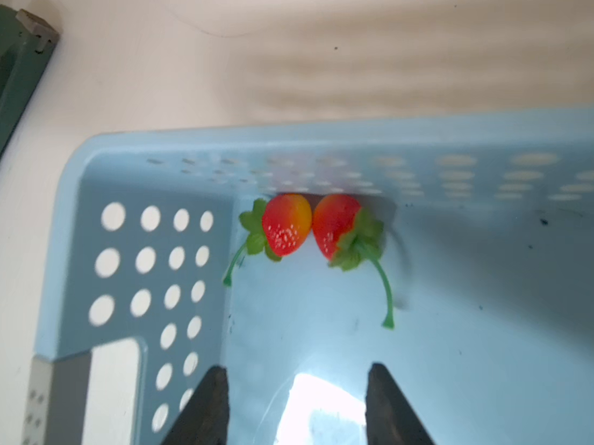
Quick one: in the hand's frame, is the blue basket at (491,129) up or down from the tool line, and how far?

In gripper coordinates, the vertical correction needed to align with the blue basket at (491,129) is 6.5 cm up.

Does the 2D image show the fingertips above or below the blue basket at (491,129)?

The fingertips appear below the blue basket at (491,129) in the 2D image.

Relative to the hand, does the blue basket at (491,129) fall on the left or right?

The blue basket at (491,129) is positioned to the gripper's right.

